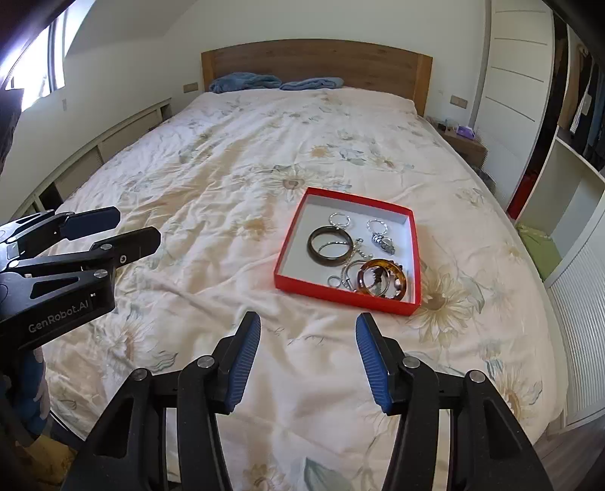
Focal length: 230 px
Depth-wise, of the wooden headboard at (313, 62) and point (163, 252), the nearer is point (163, 252).
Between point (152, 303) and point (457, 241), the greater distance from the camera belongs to point (457, 241).
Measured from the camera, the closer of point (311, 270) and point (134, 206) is point (311, 270).
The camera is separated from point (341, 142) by 71 centimetres.
